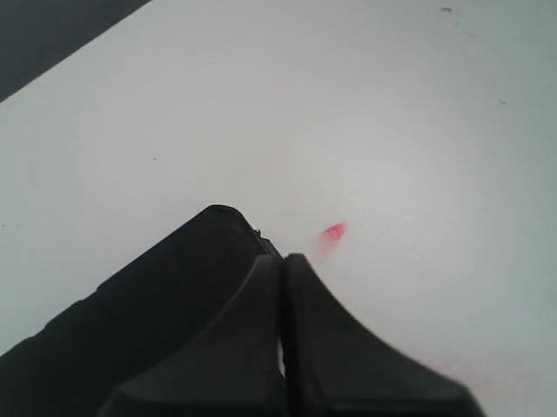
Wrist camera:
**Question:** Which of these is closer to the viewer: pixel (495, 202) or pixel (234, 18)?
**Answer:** pixel (495, 202)

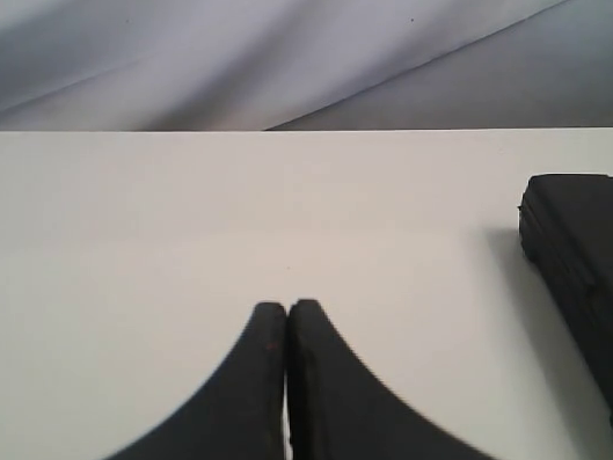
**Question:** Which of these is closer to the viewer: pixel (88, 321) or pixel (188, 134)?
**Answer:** pixel (88, 321)

